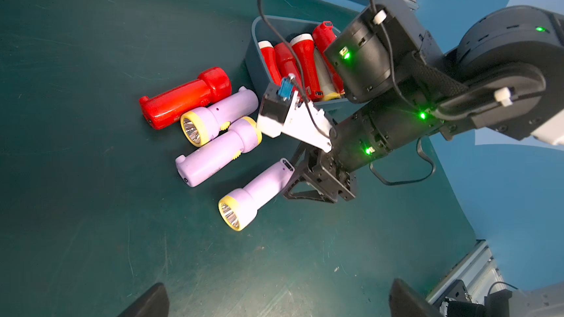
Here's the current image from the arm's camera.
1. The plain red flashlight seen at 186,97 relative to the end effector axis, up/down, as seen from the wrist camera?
up by 1.7cm
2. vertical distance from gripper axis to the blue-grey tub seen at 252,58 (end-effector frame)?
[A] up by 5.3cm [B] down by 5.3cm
[A]
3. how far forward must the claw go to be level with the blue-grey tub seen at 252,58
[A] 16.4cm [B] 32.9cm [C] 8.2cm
[B]
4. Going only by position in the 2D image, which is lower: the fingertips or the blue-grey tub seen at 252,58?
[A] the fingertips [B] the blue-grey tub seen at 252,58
[A]
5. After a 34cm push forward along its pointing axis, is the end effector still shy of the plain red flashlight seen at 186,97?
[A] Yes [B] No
[B]
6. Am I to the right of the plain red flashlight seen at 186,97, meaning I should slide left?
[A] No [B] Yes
[B]
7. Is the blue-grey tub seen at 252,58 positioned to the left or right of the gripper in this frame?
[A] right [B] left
[B]
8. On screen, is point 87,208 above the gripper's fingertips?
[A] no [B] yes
[B]
